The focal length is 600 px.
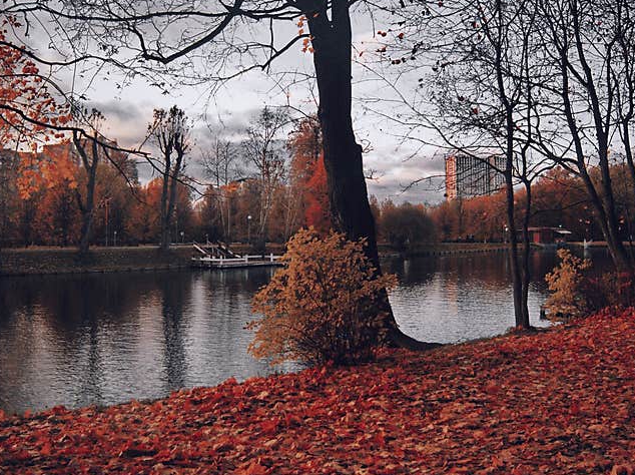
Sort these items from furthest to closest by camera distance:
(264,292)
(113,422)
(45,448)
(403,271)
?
(403,271) → (264,292) → (113,422) → (45,448)

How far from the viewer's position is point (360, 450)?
4586 millimetres

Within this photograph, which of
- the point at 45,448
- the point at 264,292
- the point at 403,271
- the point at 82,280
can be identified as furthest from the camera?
the point at 403,271

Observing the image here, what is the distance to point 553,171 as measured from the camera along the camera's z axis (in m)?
16.9

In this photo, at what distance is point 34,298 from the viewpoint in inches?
1047

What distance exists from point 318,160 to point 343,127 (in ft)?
85.9

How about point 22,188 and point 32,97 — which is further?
point 22,188

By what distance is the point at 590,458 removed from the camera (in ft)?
13.0

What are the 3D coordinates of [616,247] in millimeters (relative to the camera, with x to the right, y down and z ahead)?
(6780, 217, 13433)

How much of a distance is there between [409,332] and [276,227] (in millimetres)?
40093

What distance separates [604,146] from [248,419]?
1137 cm

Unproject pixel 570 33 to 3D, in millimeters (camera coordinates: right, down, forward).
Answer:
(5872, -4720, 14013)

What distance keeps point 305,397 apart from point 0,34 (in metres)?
5.10

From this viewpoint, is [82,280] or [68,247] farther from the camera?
[68,247]

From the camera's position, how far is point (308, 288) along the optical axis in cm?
770

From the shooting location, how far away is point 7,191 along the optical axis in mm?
40202

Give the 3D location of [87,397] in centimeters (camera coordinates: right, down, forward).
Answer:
(-394, 275, 1035)

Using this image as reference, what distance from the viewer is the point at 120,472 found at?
4.33 m

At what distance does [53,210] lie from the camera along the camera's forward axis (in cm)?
4898

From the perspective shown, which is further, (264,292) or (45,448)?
(264,292)

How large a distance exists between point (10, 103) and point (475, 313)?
1636 centimetres

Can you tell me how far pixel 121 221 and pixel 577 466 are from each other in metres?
55.7

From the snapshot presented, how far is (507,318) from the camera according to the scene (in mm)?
18909
